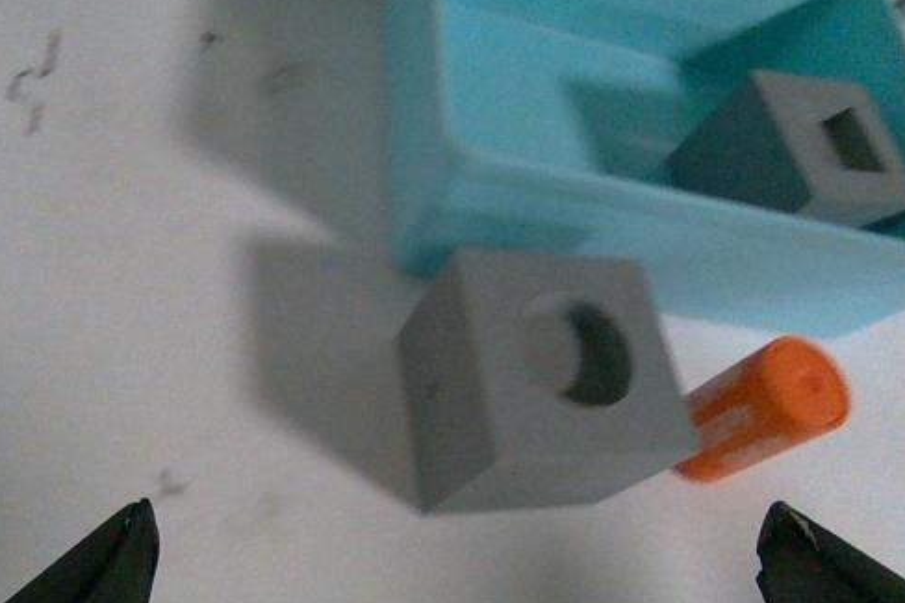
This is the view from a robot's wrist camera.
To find the cylinder at (777, 399) in a copy of this photo flipped top-to-bottom, should you look on the right or left?
Answer: right
Suppose the robot picks up the cube at (544, 397), then the cylinder at (777, 399). Which way does its hand move between the picks, left or right?
Answer: right
In the camera's view, which direction should the gripper travel to get farther from the cube at (544, 397), left or right?
Answer: left
